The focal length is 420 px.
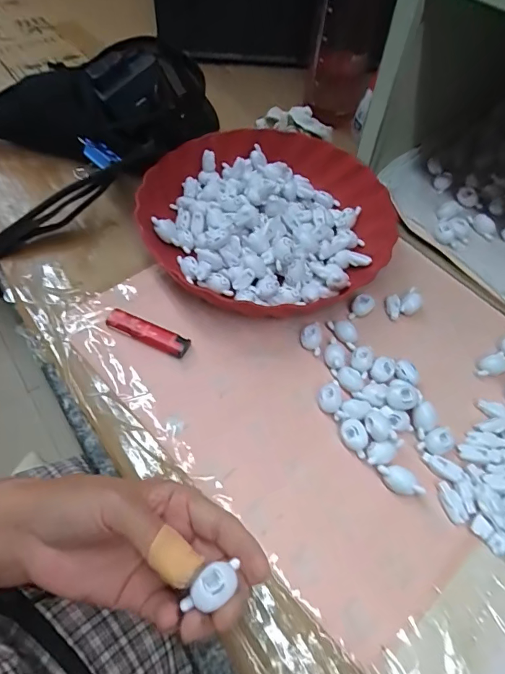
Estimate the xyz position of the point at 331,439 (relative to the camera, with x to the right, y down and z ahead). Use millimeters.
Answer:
(62, 80, 334)

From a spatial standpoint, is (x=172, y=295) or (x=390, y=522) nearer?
(x=390, y=522)

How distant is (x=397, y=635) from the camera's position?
0.261 metres

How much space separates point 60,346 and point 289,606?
27.0cm

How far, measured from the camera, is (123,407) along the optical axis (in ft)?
1.103

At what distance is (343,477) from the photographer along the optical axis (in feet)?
1.041

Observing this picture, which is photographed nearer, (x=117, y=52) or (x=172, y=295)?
(x=172, y=295)

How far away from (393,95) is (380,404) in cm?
29.2

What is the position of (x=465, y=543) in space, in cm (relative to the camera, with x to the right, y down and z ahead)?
(14.8, 14.3, 29.5)

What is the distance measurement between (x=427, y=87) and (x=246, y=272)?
292mm

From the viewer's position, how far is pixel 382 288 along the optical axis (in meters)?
0.410

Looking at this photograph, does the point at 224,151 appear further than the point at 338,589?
Yes

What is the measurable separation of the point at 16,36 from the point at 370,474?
0.824 metres

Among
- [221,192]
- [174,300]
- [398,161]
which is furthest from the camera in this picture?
[398,161]

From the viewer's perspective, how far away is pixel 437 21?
0.425 metres

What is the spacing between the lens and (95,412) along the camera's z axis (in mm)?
340

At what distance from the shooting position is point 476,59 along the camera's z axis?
1.618 feet

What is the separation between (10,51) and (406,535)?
2.915 ft

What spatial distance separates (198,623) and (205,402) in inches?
6.40

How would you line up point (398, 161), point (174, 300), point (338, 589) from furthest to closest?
point (398, 161) > point (174, 300) > point (338, 589)

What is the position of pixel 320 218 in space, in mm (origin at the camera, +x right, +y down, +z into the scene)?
(71, -123, 443)

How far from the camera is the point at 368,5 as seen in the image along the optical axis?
49.0 centimetres

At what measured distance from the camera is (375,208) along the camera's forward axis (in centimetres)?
44.8
